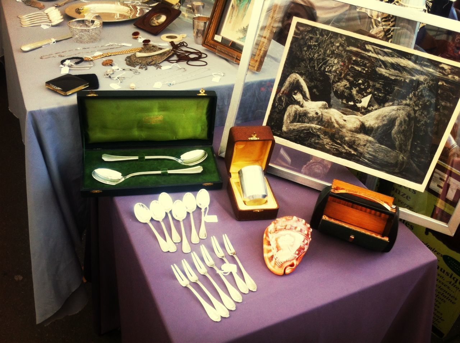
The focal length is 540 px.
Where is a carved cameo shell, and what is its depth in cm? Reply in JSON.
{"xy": [285, 244], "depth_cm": 93.0}
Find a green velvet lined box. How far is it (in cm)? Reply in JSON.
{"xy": [147, 139], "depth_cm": 118.0}
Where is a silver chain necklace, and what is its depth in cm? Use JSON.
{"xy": [81, 49], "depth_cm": 137.9}
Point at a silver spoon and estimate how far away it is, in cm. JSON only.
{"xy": [118, 177], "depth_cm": 106.7}
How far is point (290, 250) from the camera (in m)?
0.922
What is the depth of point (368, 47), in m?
0.974
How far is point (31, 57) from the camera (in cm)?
131.1
